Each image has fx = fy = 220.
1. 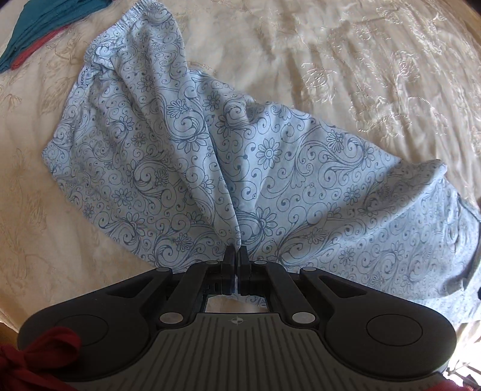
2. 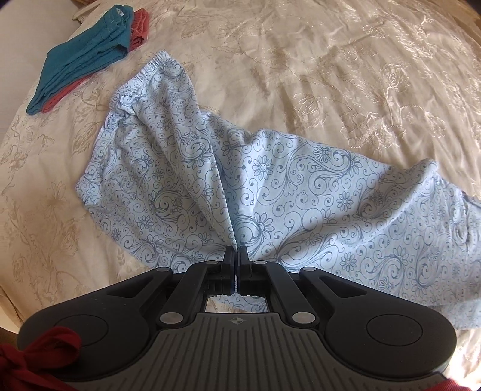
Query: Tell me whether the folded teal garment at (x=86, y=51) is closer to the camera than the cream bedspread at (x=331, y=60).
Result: Nope
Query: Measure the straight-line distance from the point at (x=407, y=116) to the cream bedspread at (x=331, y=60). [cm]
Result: About 13.5 cm.
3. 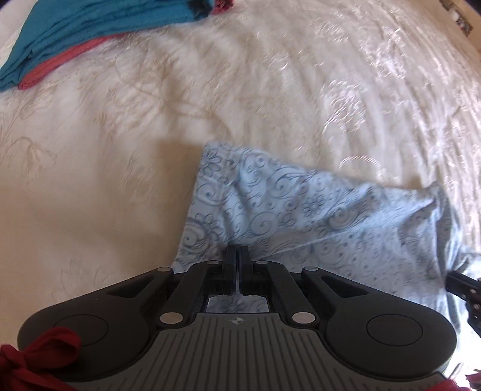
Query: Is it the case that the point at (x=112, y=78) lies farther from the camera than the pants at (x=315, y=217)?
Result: Yep
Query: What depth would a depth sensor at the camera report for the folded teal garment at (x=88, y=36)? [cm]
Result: Somewhere near 15.6 cm.
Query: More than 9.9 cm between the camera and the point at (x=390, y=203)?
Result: Yep
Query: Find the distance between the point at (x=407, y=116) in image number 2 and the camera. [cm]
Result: 21.6 cm.
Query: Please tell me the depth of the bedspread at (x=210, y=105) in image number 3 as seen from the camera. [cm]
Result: About 16.8 cm.
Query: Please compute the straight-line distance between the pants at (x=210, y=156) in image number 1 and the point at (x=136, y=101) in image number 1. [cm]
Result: Roughly 10.2 cm in a straight line.
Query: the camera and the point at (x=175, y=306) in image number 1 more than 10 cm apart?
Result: Nope
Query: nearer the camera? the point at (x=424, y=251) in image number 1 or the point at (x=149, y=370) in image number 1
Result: The point at (x=149, y=370) in image number 1, it seems.
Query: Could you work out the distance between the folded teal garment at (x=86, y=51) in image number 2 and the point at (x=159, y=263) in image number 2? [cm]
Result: My estimate is 43.8 cm.
